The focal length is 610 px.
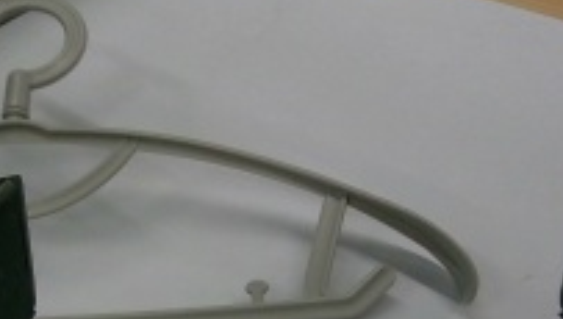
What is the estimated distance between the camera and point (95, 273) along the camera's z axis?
11.11 inches

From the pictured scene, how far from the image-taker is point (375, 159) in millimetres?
334

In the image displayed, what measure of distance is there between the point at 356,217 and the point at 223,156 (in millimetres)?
74

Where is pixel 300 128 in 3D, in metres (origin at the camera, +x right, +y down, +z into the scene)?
(0.011, -0.018, 0.354)

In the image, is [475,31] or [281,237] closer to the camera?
[281,237]

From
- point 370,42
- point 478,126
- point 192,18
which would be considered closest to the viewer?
point 478,126

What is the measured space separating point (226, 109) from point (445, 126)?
0.423 ft

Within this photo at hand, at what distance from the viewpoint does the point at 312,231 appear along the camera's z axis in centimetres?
29.8

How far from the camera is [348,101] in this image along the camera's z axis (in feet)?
1.218

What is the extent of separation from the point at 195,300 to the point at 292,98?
0.152 metres

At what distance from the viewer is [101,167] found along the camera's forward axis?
0.309 m

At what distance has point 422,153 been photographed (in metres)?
0.336

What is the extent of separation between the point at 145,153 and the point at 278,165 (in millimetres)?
84

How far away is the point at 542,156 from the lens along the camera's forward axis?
33.1 cm

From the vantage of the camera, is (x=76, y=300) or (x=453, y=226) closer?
(x=76, y=300)

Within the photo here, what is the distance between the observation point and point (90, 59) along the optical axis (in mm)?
411

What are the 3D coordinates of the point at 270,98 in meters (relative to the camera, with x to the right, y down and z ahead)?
(-0.007, -0.038, 0.375)

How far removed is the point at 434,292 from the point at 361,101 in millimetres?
138

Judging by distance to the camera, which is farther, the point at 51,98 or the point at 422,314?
the point at 51,98

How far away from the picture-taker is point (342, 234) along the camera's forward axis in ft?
0.972

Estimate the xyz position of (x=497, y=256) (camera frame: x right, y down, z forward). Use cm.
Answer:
(10.0, 4.5, 28.6)

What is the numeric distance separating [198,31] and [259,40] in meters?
0.047

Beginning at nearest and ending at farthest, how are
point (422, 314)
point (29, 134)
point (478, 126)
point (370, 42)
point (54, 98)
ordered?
point (422, 314)
point (29, 134)
point (478, 126)
point (54, 98)
point (370, 42)
